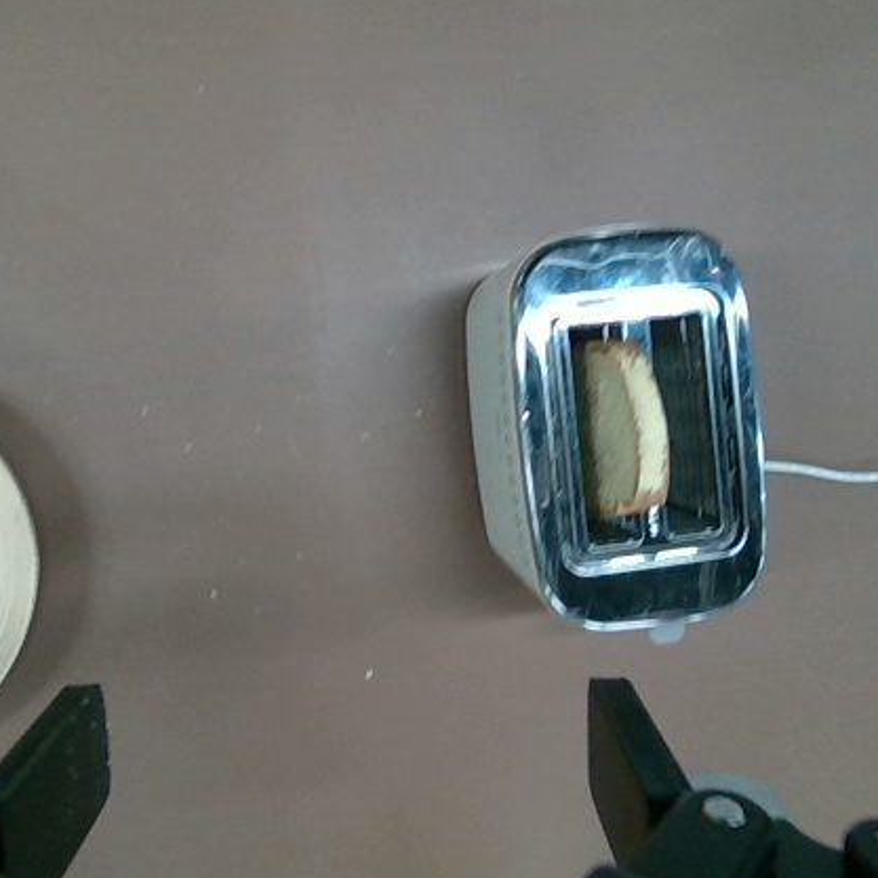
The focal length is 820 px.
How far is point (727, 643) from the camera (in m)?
0.704
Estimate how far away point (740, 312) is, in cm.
50.7
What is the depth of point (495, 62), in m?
0.671
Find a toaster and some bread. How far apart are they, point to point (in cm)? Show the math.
Toaster: pixel (672, 563), depth ≈ 50.3 cm
Bread: pixel (620, 407), depth ≈ 47.3 cm
Offset in the image plane ≈ 10.5 cm
Depth offset = 50.3 - 47.3 = 3.0 cm
Total distance = sqrt(offset in the image plane^2 + depth offset^2) = sqrt(10.5^2 + 3.0^2) = 10.9 cm
